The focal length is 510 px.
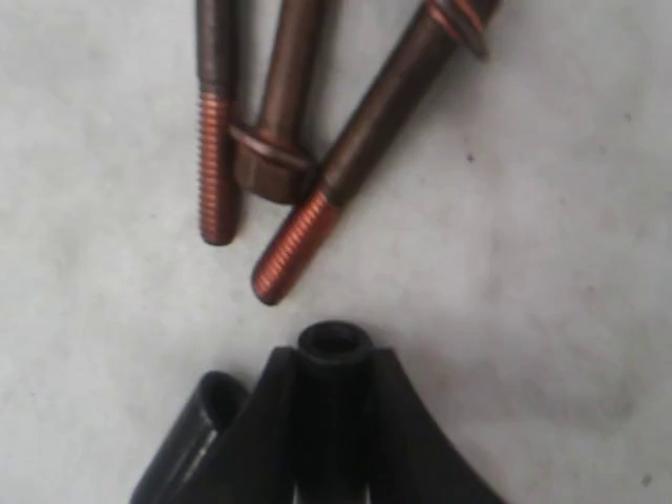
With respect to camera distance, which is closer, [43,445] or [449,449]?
[449,449]

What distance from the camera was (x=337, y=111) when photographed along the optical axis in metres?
0.11

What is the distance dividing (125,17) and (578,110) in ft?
0.31

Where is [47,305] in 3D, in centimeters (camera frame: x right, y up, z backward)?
(-7.6, -2.0, -13.6)

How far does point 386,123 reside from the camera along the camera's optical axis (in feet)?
0.33

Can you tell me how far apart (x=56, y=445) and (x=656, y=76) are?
6.78 inches

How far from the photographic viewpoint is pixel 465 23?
91mm

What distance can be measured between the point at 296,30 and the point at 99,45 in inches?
1.87

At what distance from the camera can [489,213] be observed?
109mm

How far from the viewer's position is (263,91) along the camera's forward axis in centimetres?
11.3

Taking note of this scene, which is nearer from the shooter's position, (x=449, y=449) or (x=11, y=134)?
(x=449, y=449)

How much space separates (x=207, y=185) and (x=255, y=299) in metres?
0.03

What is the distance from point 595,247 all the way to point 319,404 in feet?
0.21

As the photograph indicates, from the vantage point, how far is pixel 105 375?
138 mm

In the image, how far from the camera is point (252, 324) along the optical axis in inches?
5.00

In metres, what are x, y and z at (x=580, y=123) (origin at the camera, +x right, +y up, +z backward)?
(0.045, 0.020, -0.101)

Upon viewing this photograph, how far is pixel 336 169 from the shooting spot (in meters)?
0.11

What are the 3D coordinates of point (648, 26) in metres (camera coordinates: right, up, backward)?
(0.054, 0.036, -0.093)

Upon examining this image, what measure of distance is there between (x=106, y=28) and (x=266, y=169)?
0.162ft

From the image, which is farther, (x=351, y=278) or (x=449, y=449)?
(x=351, y=278)

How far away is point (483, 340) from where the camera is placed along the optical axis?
0.384 ft
